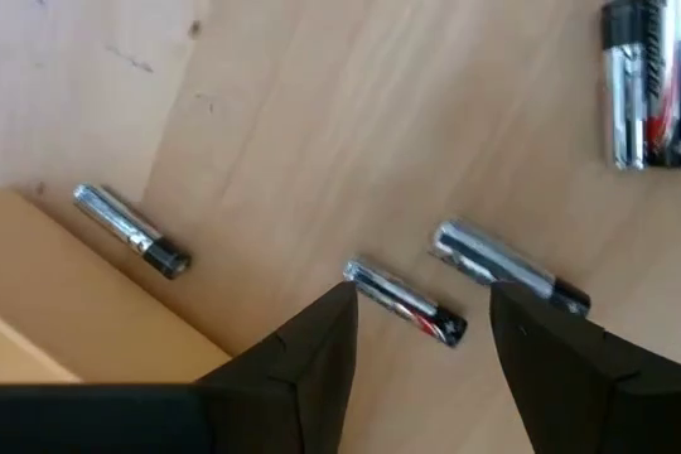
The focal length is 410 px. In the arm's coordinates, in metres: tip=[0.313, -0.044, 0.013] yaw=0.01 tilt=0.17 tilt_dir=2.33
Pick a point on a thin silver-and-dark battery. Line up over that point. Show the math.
Thin silver-and-dark battery: at (402, 303)
Spot straight below the gripper: (426, 271)
Offset right in the picture ≈ -0.007 m
Offset up in the picture ≈ -0.009 m
Picture right, in the arm's axes = (cos(yaw), sin(yaw)) = (cos(0.01), sin(0.01)) = (1.000, 0.010)
Picture up, in the arm's axes = (-sin(yaw), cos(yaw)) = (-0.010, 1.000)
Move = offset right · picture right + offset up · picture up = -0.007 · (1.000, 0.010) + (-0.009) · (-0.010, 1.000) = (-0.007, -0.009) m
New position = tip + move = (0.313, -0.044) + (-0.007, -0.009) = (0.306, -0.053) m
Distance to move = √((-0.007)² + (-0.009)²) = 0.011 m
Lined up to begin with (within 0.02 m)? 0.011 < 0.02, so yes
